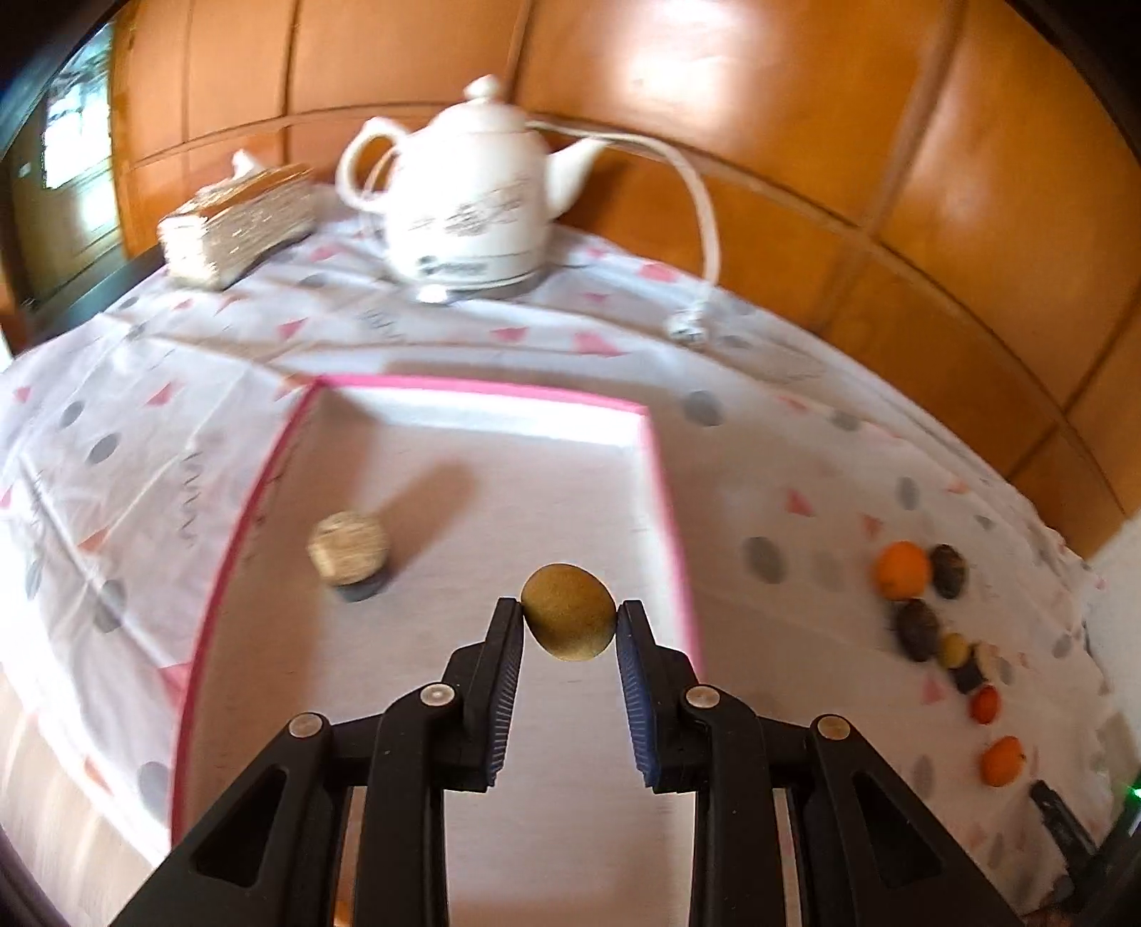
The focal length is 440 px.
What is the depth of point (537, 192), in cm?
28.3
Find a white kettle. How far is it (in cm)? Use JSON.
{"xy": [469, 204], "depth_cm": 26.5}
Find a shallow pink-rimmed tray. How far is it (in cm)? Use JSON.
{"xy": [489, 484], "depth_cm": 21.6}
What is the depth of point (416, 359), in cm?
25.7
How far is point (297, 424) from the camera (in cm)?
18.9
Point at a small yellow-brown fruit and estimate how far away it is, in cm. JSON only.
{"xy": [568, 610], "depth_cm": 10.8}
